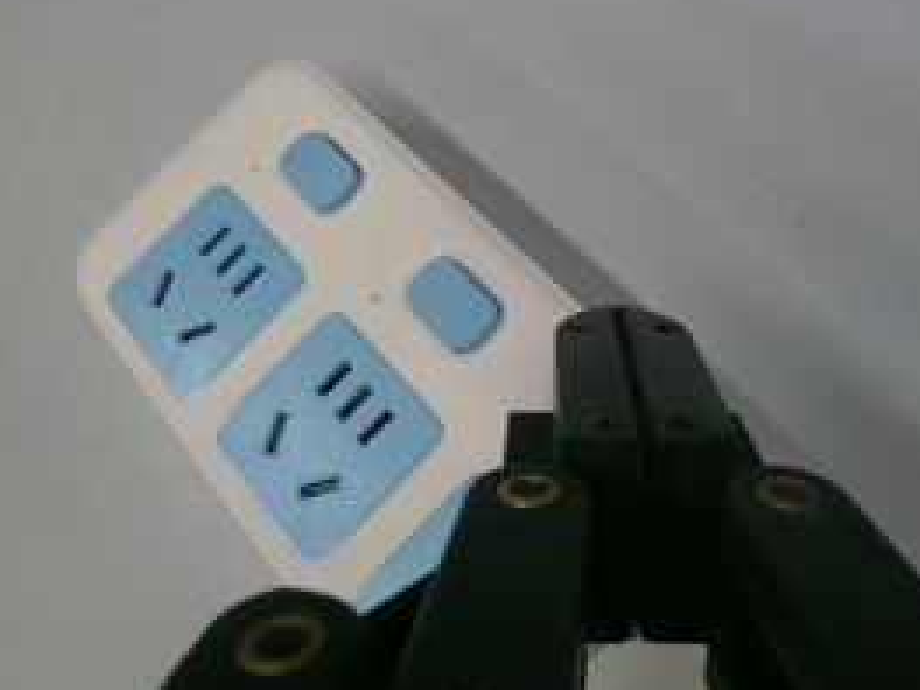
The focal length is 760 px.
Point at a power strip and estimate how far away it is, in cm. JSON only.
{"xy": [323, 313], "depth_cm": 14.3}
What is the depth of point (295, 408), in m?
0.138
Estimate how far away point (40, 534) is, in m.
0.178
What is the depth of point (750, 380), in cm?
15.0
